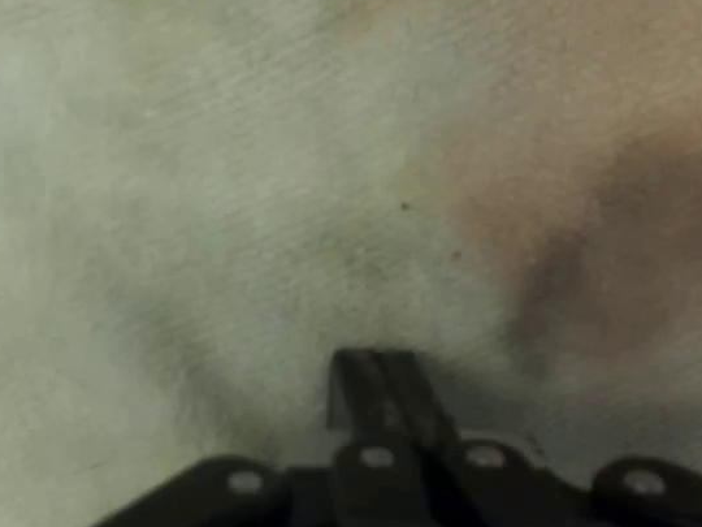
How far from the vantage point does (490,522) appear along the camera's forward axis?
4.53 inches

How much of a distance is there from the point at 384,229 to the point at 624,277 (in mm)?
42

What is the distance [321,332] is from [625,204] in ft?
0.18

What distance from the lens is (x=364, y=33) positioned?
0.538 feet

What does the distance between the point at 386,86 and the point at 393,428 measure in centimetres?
6.0

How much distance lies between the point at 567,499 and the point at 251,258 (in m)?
0.07

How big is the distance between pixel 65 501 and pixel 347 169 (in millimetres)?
81

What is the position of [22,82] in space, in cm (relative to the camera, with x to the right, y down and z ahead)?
(-5.5, -3.1, 15.6)

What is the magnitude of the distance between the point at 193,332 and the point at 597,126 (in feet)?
0.26

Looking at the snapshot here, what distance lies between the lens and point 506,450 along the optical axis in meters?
0.13

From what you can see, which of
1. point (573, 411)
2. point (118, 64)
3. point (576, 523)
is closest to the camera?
point (576, 523)

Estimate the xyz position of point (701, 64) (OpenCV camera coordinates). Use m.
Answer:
(0.059, -0.034, 0.177)

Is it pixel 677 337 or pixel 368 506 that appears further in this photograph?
pixel 677 337

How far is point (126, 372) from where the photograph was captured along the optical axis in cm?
16.8

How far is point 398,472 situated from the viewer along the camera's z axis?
126 millimetres

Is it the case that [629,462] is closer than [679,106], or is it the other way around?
[629,462]

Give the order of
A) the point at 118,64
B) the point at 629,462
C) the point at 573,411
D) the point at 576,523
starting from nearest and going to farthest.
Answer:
the point at 576,523
the point at 629,462
the point at 118,64
the point at 573,411

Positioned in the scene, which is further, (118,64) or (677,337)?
(677,337)

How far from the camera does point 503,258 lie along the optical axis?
0.17 meters

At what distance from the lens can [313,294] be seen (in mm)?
168

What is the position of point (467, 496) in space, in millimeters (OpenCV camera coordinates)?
(14, 29, 122)

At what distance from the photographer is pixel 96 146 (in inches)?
6.23

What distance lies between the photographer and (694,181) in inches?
6.94
